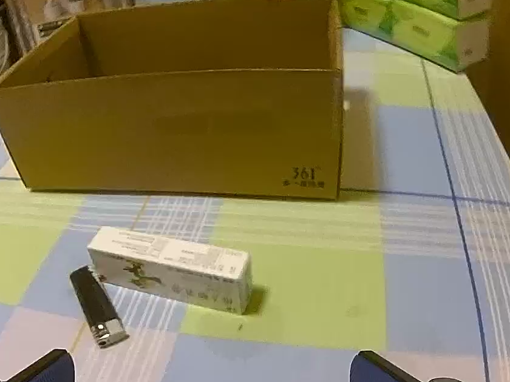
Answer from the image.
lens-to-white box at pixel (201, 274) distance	312 mm
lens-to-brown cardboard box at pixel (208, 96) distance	347 mm
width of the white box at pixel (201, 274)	45 mm
